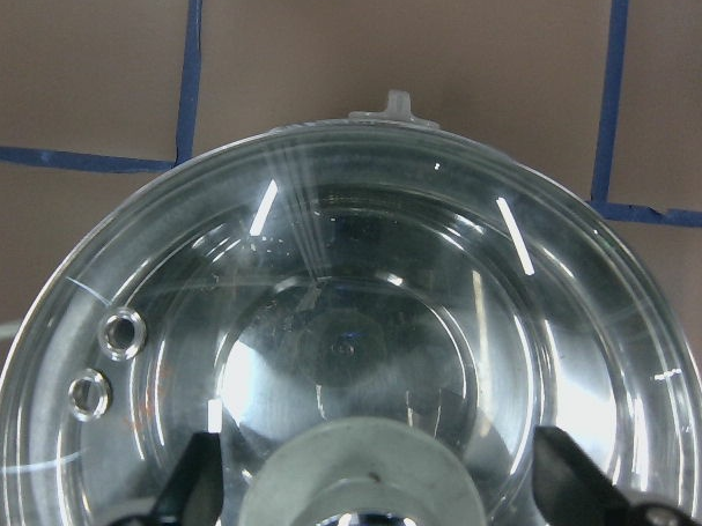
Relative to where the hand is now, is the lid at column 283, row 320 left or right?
Confirmed: left.
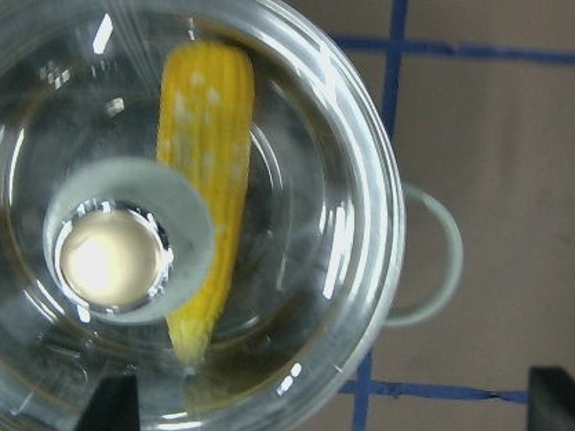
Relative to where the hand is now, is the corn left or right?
Confirmed: left.
